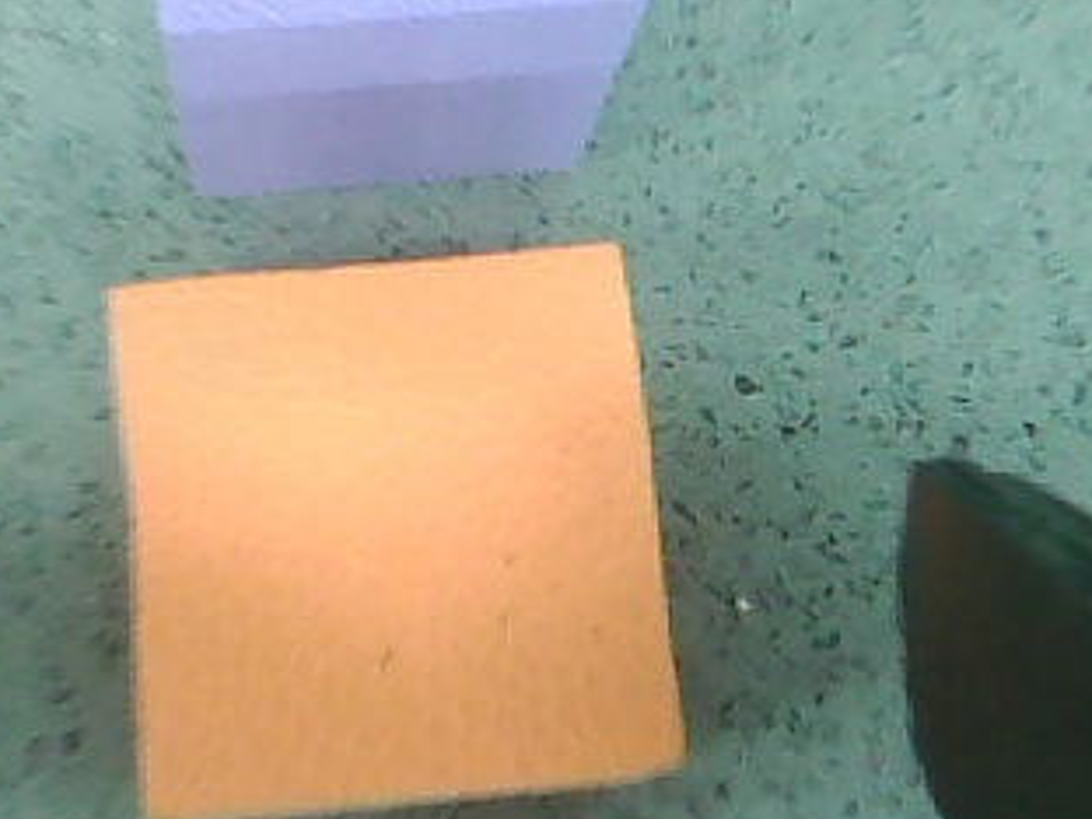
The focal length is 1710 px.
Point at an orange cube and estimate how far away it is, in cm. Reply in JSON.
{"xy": [386, 456], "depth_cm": 18.9}
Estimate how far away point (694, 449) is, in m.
0.251
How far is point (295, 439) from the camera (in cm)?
19.0
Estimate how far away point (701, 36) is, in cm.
27.2
